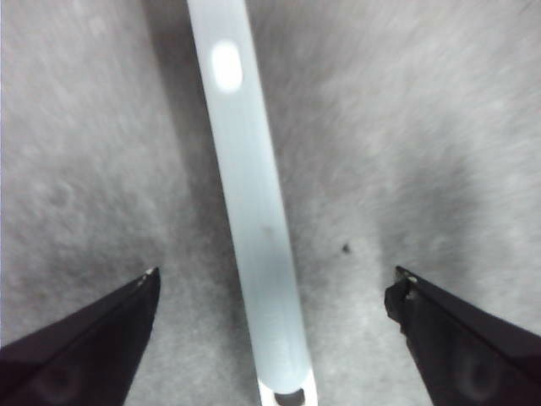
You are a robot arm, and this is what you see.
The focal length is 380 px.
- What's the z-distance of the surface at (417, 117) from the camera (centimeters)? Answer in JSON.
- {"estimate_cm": 15.1}
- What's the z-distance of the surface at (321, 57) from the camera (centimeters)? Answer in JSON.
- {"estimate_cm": 15.1}
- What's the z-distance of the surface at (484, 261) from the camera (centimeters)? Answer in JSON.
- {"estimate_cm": 14.6}
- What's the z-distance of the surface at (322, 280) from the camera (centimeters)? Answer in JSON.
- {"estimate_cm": 14.3}
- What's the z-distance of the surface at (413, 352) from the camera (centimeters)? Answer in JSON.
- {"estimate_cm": 11.7}
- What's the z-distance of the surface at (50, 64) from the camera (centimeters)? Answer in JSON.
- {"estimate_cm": 14.8}
